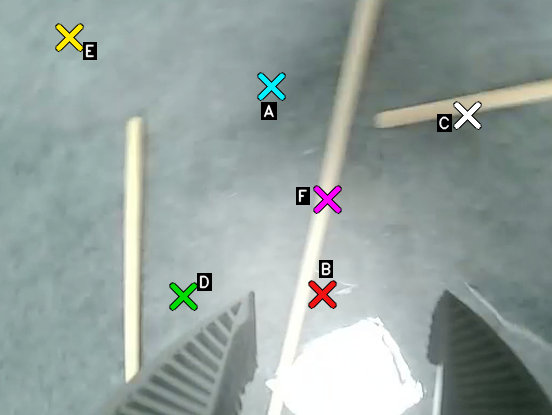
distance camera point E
20 cm
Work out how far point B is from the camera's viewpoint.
19 cm
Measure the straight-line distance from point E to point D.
11 cm
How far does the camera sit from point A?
19 cm
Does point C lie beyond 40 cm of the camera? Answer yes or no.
no
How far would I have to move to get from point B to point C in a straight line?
9 cm
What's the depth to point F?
19 cm
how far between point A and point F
5 cm
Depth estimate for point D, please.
20 cm
